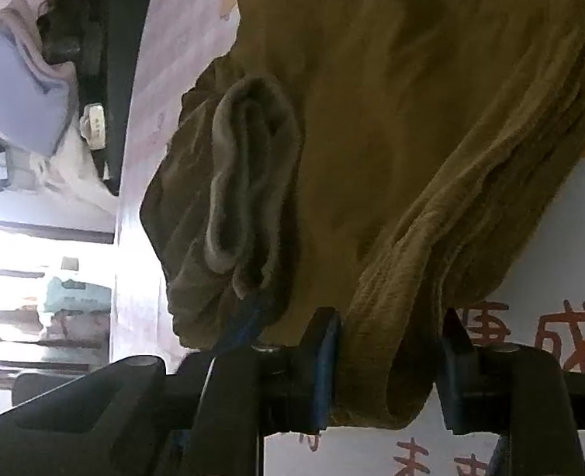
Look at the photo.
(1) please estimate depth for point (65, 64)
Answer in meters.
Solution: ~0.780 m
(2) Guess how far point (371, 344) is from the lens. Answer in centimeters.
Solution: ~11.9 cm
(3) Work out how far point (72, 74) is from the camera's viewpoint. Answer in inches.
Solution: ~30.8 in
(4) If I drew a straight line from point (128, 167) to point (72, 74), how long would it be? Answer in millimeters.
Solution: ~174 mm
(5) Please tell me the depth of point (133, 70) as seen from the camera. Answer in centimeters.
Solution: ~79.9 cm
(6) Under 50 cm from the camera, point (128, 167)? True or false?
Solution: False
